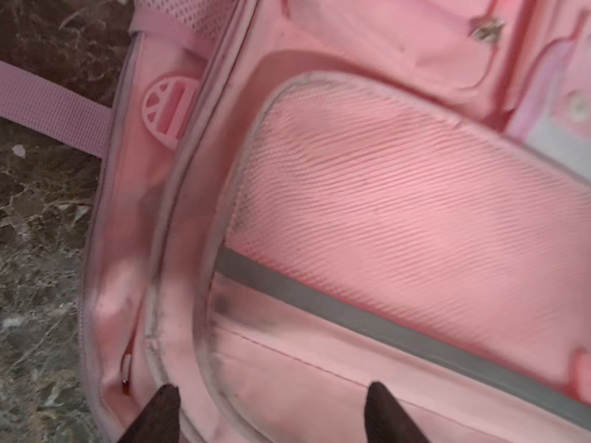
**Question:** Nudging the grey-silver strip so it sits nearer the image's vertical centre line means moving it which way, left or right?
**Answer:** left

**Question:** If I add a logo on one half, which half keeps it off the grey-silver strip, right or left?
**Answer:** left

